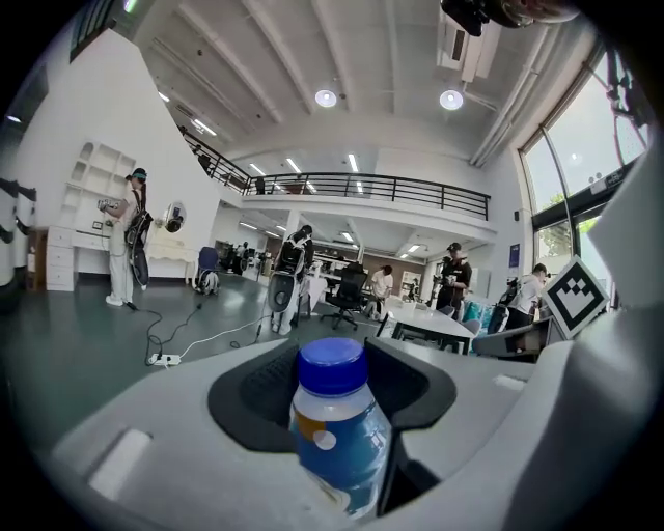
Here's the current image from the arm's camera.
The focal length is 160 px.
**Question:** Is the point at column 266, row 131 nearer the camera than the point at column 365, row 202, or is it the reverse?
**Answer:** point at column 365, row 202

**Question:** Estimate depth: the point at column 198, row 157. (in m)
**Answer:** 3.71

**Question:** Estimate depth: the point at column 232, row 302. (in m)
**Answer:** 2.46

